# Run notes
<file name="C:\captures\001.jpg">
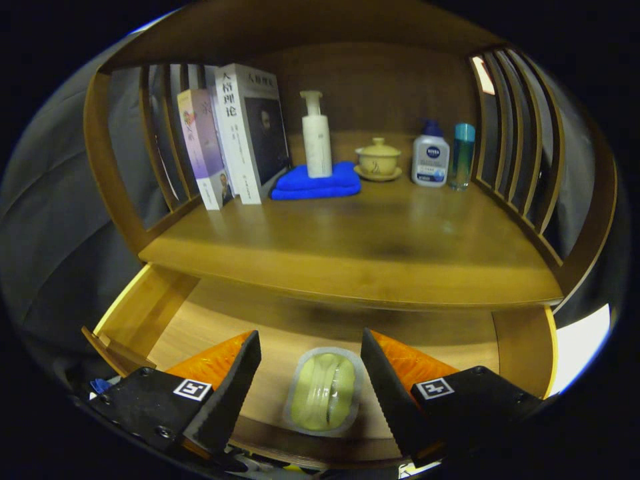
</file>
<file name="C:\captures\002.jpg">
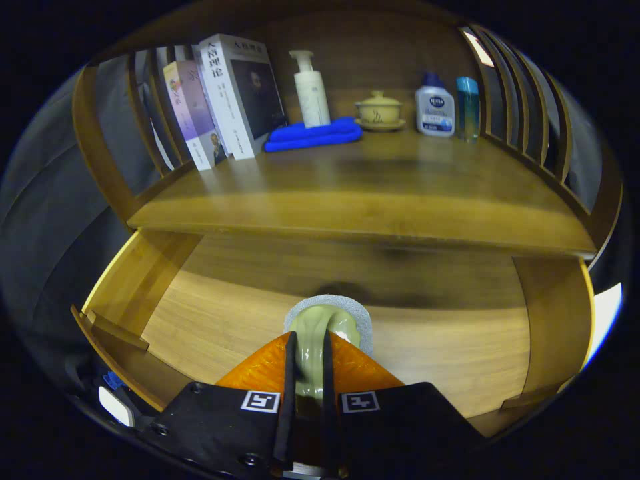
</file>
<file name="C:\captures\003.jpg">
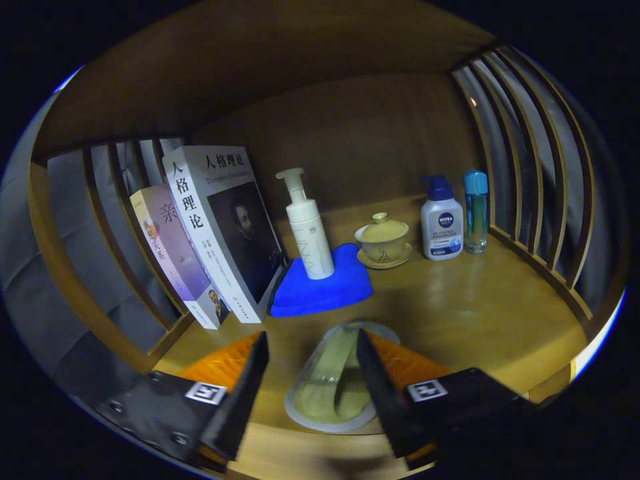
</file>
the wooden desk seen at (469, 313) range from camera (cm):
18.4
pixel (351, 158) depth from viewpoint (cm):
33.8
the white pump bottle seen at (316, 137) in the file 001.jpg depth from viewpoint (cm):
31.3
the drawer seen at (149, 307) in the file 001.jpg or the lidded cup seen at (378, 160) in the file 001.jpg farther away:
lidded cup
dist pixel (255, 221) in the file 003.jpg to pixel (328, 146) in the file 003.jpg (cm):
18.6
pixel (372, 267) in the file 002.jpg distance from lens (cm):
23.8
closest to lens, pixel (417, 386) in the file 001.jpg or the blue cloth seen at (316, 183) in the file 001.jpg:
pixel (417, 386) in the file 001.jpg
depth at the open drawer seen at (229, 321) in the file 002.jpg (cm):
21.0
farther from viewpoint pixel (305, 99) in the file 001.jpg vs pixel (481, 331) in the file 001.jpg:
pixel (305, 99) in the file 001.jpg
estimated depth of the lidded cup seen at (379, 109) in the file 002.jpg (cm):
26.3
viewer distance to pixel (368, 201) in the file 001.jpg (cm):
29.9
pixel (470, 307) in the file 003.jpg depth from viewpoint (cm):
19.3
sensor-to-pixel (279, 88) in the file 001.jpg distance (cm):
34.5
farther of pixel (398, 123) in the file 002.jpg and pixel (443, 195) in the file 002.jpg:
pixel (398, 123) in the file 002.jpg
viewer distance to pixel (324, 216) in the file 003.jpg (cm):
38.6
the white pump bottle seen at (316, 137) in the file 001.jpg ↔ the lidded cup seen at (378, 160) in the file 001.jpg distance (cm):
10.8
